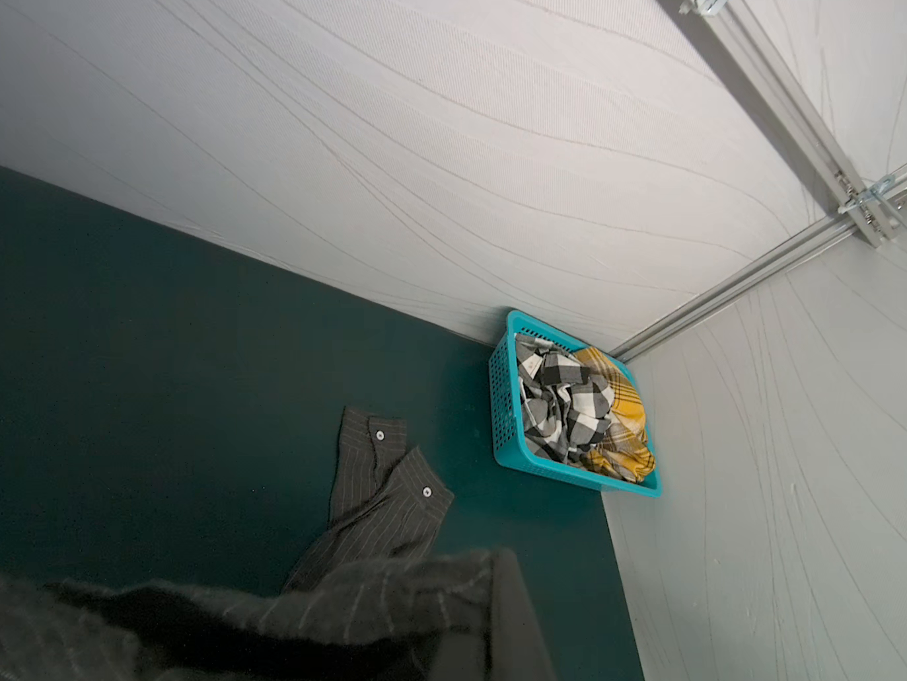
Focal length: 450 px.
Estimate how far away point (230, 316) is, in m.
0.57
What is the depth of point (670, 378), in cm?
85.4
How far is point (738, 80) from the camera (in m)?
0.49
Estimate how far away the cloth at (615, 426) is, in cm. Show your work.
Physical size ≈ 20.1 cm
Opposite edges: (611, 361), (619, 478)
Size in the image = √((619 - 611)² + (478 - 361)²) = 117 px
Depth = focal length · physical size / size in the image = 450 · 20.1 / 117 = 77.3 cm
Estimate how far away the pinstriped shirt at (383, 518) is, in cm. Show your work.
Physical size ≈ 14.4 cm
Opposite edges: (331, 501), (435, 536)
Size in the image = √((435 - 331)² + (536 - 501)²) = 110 px
Depth = focal length · physical size / size in the image = 450 · 14.4 / 110 = 58.9 cm
